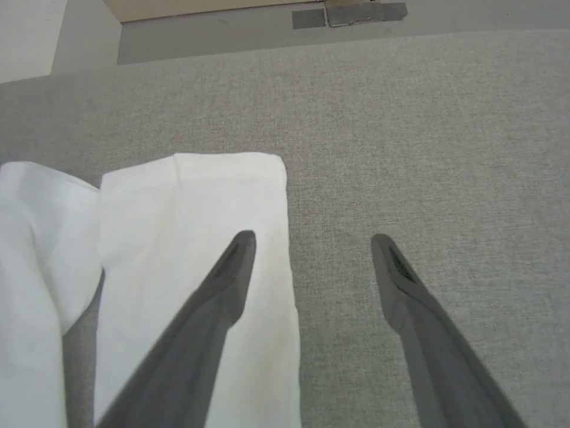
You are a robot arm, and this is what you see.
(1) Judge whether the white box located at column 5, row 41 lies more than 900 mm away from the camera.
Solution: No
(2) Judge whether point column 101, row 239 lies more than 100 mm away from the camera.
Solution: Yes
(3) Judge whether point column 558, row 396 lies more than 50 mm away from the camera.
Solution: Yes
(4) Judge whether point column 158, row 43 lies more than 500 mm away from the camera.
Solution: Yes
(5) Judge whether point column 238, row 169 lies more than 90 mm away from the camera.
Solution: Yes
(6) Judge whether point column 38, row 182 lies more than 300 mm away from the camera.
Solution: No
